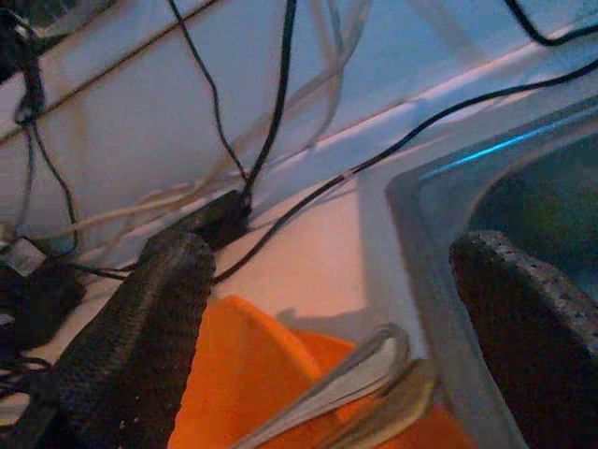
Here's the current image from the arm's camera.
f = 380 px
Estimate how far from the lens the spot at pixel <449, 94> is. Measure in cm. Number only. 35.4
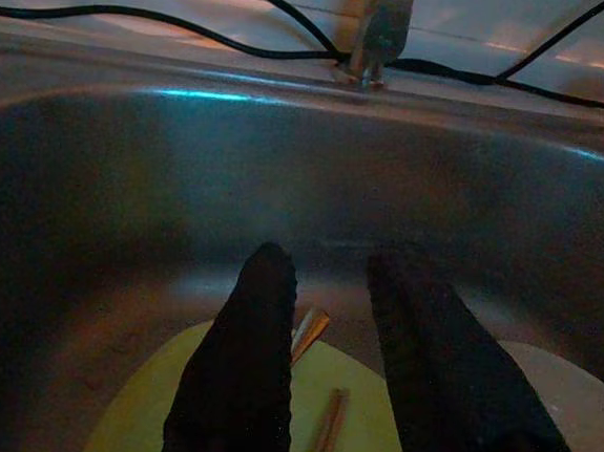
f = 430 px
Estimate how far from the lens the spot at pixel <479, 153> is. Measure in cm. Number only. 31.6
